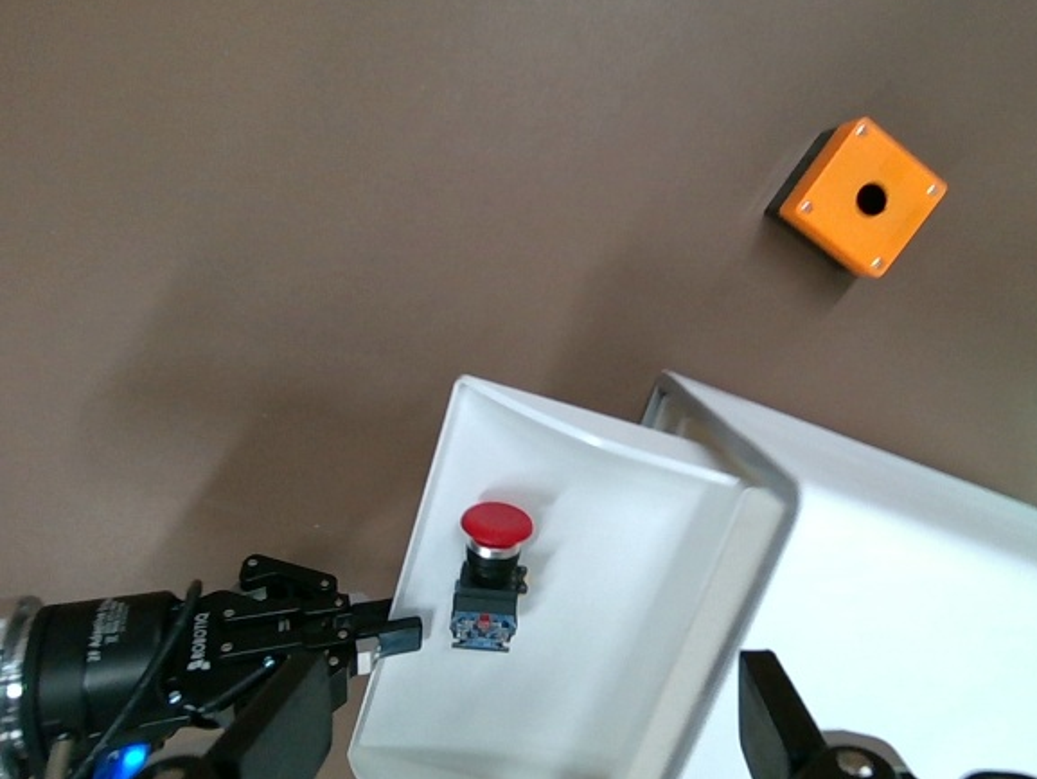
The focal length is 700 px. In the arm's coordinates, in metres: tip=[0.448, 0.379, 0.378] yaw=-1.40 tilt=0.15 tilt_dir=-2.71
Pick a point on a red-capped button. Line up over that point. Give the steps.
Red-capped button: at (493, 524)
Where the gripper would land: (540, 363)
Error right in the image ≈ -0.026 m
Error up in the image ≈ -0.055 m
Image right, in the arm's axes = (cos(yaw), sin(yaw)) = (cos(-1.40), sin(-1.40)) = (0.170, -0.985)
Image up, in the arm's axes = (-sin(yaw), cos(yaw)) = (0.985, 0.170)
Move = error right × image right + error up × image up = -0.026 × (0.170, -0.985) + (-0.055) × (0.985, 0.170) = (-0.059, 0.016) m
Target = tip + move = (0.448, 0.379) + (-0.059, 0.016) = (0.389, 0.395) m
Length of the move = √((-0.059)² + 0.016²) = 0.061 m
Lined up before the move (within 0.02 m)? 0.061 ≥ 0.02, so no
